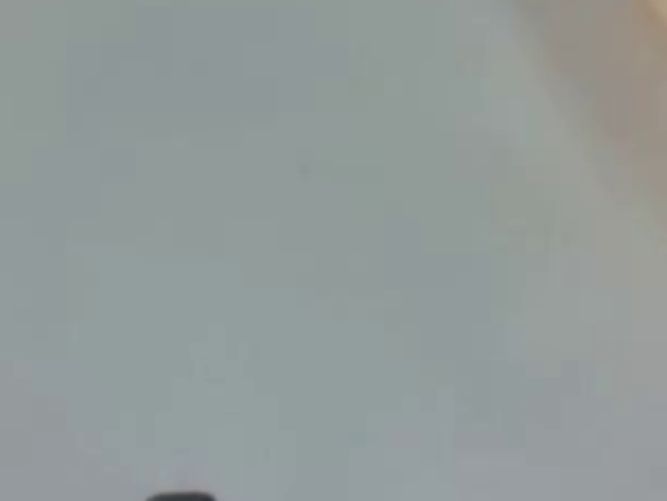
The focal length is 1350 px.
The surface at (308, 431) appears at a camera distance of 17.1 inches.
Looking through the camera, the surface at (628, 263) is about 18.4 inches away.
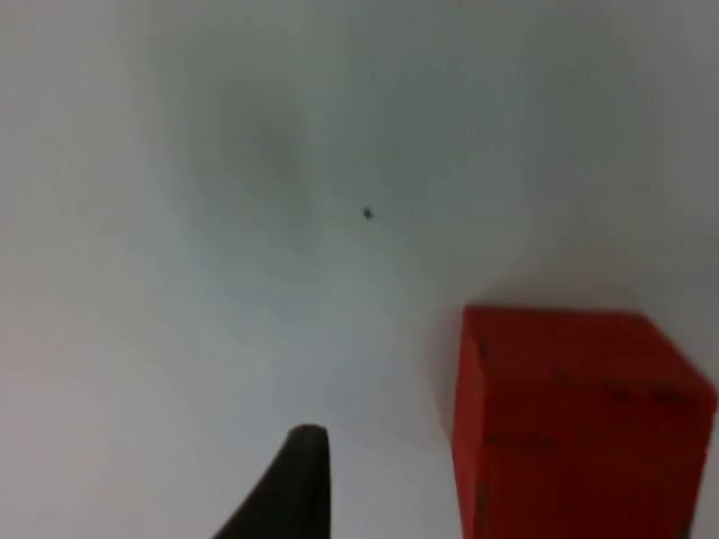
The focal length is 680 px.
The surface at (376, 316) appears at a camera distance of 7.8 inches.
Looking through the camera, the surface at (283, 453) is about 4.1 inches away.
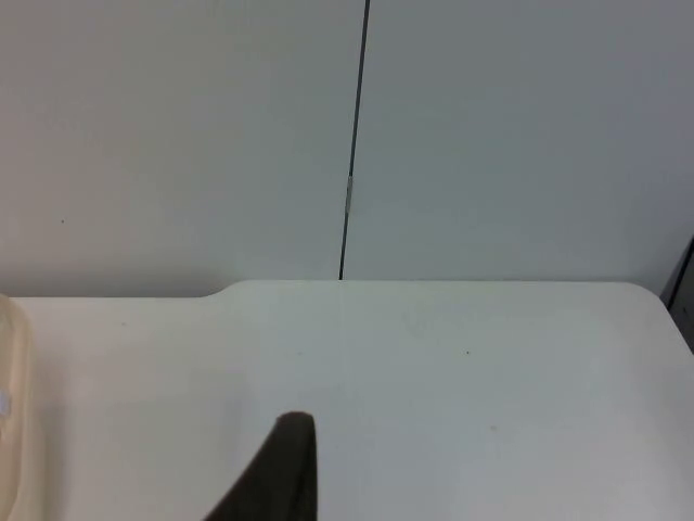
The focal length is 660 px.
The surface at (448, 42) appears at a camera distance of 23.0 inches.
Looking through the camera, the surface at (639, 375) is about 27.4 inches away.
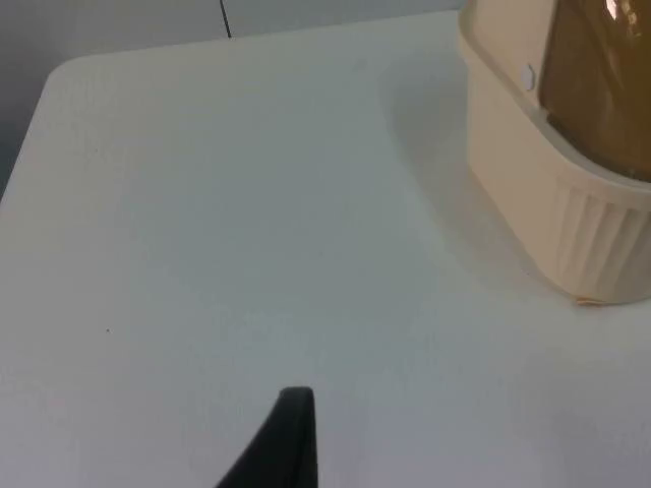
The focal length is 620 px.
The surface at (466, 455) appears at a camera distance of 15.2 inches.
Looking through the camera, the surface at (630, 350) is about 16.7 inches away.
